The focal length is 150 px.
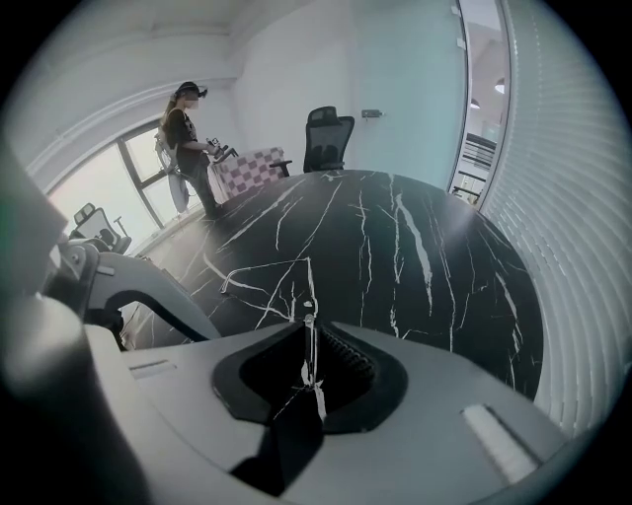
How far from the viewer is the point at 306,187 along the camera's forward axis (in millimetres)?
435

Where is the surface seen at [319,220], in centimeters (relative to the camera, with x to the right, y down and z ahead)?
(0.9, -5.7, 29.0)

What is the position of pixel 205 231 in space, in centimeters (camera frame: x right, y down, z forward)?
(-27.7, -4.5, 32.6)

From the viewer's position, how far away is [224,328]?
14.9 cm

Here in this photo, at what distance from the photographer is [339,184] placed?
1.394 ft

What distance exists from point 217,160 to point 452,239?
1798mm

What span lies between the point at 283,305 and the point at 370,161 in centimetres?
169.6

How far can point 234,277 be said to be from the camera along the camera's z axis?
8.15 inches

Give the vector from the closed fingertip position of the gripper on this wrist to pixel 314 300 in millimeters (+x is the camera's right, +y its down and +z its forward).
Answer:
(6, 8, 63)

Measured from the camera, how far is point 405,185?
384mm

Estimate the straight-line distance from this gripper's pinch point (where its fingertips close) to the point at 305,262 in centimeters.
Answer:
11.2

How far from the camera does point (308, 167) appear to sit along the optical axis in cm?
142.7

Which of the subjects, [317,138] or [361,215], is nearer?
[361,215]

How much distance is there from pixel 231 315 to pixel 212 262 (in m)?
0.123

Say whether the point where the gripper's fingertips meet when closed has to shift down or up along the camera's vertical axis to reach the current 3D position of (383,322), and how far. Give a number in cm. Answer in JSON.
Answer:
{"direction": "down", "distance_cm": 2.4}

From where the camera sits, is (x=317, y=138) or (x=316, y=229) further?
(x=317, y=138)

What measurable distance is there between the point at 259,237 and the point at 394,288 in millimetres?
242

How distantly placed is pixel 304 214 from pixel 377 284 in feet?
0.689

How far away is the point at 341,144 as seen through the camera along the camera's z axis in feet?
3.739

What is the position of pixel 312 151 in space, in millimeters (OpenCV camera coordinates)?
(-25, -984, 1337)

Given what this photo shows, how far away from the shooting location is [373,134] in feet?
3.922

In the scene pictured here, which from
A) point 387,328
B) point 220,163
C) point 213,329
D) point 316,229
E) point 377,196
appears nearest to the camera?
point 213,329

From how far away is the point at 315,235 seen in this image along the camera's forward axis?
0.257 m

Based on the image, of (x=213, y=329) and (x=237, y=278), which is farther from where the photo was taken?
(x=237, y=278)

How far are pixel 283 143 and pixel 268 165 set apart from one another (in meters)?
0.872

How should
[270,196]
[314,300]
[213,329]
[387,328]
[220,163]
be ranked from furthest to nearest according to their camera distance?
1. [220,163]
2. [270,196]
3. [314,300]
4. [387,328]
5. [213,329]

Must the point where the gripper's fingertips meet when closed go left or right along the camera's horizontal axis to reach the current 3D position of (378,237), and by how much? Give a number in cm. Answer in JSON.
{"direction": "right", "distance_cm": 11.3}
